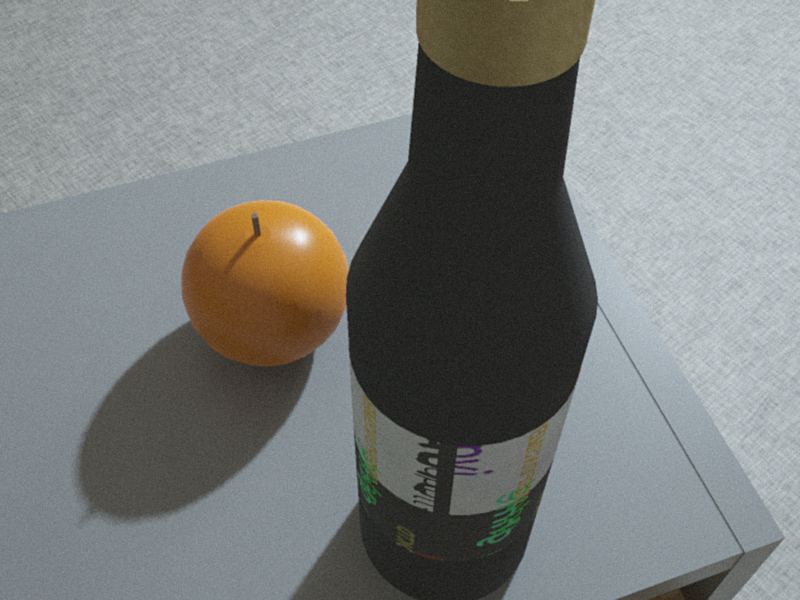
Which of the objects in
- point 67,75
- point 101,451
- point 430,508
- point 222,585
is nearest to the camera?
point 430,508

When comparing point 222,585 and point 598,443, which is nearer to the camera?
point 222,585

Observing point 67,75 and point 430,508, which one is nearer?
point 430,508

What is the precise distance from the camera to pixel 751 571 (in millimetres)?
362

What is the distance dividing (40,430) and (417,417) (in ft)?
0.64

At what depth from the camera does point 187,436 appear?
360 mm

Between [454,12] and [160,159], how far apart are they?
1000mm

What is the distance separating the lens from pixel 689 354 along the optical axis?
3.131 feet

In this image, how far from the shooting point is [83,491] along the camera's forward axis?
1.139ft

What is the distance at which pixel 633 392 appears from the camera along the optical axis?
1.225 feet

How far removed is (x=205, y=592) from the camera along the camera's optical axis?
1.069 feet

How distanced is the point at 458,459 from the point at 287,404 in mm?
144

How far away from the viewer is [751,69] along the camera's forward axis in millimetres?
1203

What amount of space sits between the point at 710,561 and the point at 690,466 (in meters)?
0.04

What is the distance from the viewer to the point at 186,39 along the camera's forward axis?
1.23 m

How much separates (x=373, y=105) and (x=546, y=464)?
940mm

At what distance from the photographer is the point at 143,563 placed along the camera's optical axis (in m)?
0.33

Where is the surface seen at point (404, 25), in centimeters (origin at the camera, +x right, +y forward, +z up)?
(0.6, 124.8, 35.5)

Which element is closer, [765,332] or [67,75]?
[765,332]

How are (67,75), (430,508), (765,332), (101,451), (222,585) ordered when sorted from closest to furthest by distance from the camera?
(430,508), (222,585), (101,451), (765,332), (67,75)

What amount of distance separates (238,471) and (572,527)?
0.12 meters

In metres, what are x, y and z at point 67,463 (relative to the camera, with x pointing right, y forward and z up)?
(-0.122, 0.354, -0.060)

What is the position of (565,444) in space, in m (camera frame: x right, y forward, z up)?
(0.062, 0.360, -0.054)
